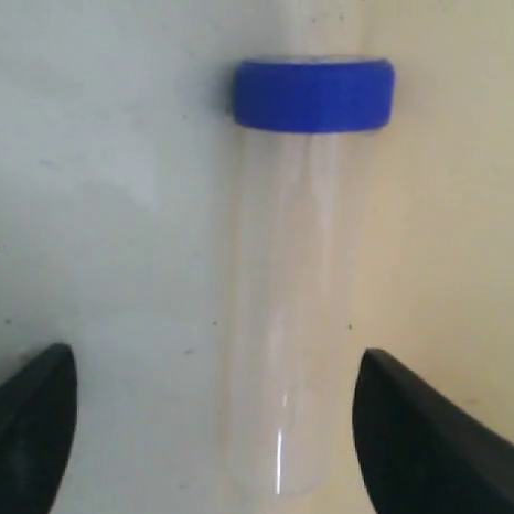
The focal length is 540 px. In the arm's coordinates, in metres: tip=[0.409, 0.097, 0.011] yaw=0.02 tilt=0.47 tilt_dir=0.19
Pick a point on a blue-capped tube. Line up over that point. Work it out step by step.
Blue-capped tube: pixel (281, 310)
Going straight down, the gripper lands at: (190, 354)
Error right in the image ≈ 0.025 m
Error up in the image ≈ 0.007 m
Image right, in the arm's axes = (cos(yaw), sin(yaw)) = (cos(0.02), sin(0.02)) = (1.000, 0.020)
Image up, in the arm's axes = (-sin(yaw), cos(yaw)) = (-0.020, 1.000)
Move = error right × image right + error up × image up = 0.025 × (1.000, 0.020) + 0.007 × (-0.020, 1.000) = (0.025, 0.007) m
Goal = tip + move = (0.409, 0.097) + (0.025, 0.007) = (0.434, 0.104) m
Length of the move = √(0.025² + 0.007²) = 0.026 m
Lined up already (within 0.02 m)? 0.026 ≥ 0.02, so no
